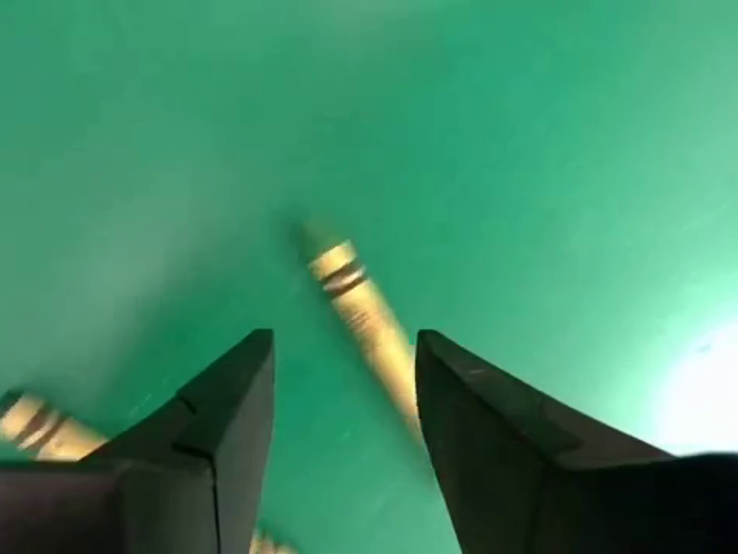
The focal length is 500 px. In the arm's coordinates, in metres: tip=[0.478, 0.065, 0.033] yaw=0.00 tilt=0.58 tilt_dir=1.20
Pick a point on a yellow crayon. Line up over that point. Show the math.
Yellow crayon: pixel (365, 325)
Going straight down, the gripper lands at: (321, 359)
Error right in the picture ≈ 0.012 m
Error up in the picture ≈ 0.009 m
Picture right, in the arm's axes = (cos(yaw), sin(yaw)) = (cos(0.00), sin(0.00)) = (1.000, 0.000)
Picture up, in the arm's axes = (-sin(yaw), cos(yaw)) = (0.000, 1.000)
Move = error right × picture right + error up × picture up = 0.012 × (1.000, 0.000) + 0.009 × (0.000, 1.000) = (0.012, 0.009) m
Goal = tip + move = (0.478, 0.065) + (0.012, 0.009) = (0.490, 0.074) m
Length of the move = √(0.012² + 0.009²) = 0.015 m
Lined up to begin with (within 0.02 m)? 0.015 < 0.02, so yes
